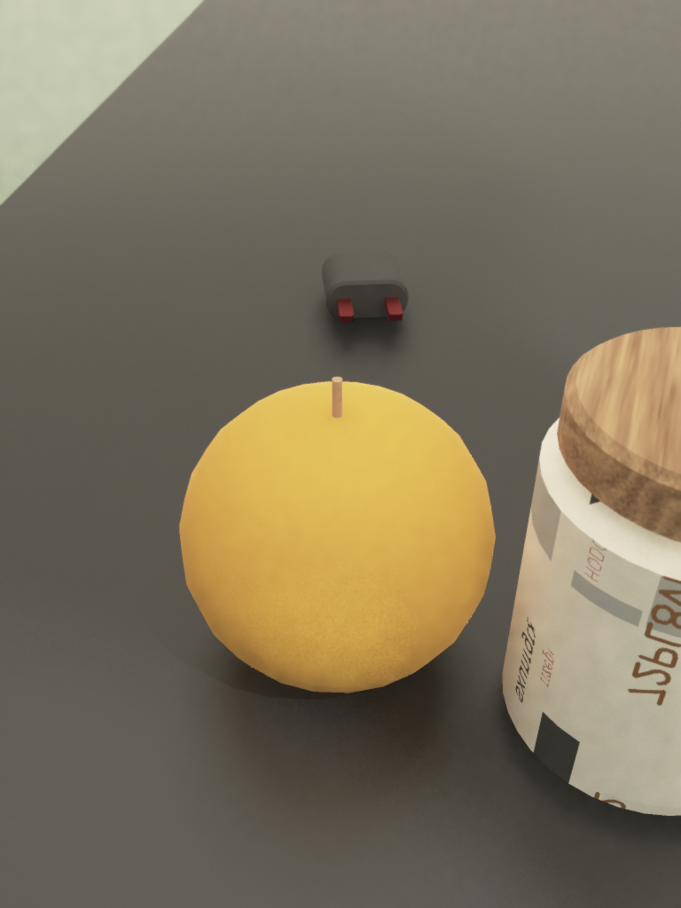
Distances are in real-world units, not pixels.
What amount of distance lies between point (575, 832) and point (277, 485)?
10.9 centimetres

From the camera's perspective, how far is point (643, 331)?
0.201 meters

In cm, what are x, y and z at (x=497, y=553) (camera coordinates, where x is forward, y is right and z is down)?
(28.7, 5.1, 3.2)

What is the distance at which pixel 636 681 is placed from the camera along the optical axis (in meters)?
0.184

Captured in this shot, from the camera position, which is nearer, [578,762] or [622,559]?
[622,559]

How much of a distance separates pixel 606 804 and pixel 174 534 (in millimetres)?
155

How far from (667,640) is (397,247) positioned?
33.9 cm

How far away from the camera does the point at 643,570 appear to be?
0.169 m

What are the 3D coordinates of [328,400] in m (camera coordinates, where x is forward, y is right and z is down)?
(0.220, -0.003, -0.013)

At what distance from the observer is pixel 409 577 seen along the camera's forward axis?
201 millimetres

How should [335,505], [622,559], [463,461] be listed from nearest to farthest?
[622,559], [335,505], [463,461]

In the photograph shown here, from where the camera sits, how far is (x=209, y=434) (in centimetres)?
33.9

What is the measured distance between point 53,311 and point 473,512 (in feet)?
0.910

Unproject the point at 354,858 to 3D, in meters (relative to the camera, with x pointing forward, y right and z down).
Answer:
(0.205, 0.003, 0.094)

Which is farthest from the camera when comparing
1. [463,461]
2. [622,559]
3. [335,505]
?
[463,461]

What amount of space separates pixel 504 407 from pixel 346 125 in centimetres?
37.5

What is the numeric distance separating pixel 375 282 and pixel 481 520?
20.8 centimetres

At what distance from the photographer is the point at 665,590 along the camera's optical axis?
16.8 centimetres

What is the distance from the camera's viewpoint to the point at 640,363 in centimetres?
19.0

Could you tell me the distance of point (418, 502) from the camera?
203mm

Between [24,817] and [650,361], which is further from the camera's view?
[24,817]

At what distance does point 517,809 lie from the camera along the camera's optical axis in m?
0.215

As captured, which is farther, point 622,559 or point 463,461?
point 463,461
